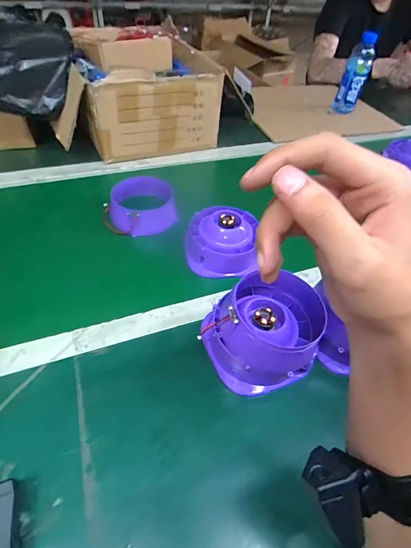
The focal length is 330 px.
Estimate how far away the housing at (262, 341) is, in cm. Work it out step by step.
Endpoints: (199, 332), (324, 332)
Real span ~ 15.7 cm
Span in pixels = 324 - 199 = 125 px
Distance from the camera = focal length * real span / span in pixels = 330 * 15.7 / 125 = 41.4 cm
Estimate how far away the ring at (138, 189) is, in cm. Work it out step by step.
Endpoints: (109, 208), (176, 208)
Real span ~ 12.8 cm
Span in pixels = 176 - 109 = 67 px
Distance from the camera = focal length * real span / span in pixels = 330 * 12.8 / 67 = 63.0 cm
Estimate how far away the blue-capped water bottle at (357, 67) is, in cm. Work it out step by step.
Endpoints: (371, 31), (342, 114)
Real span ~ 26.2 cm
Span in pixels = sqrt((371 - 342)**2 + (114 - 31)**2) = 88 px
Distance from the camera = focal length * real span / span in pixels = 330 * 26.2 / 88 = 98.2 cm
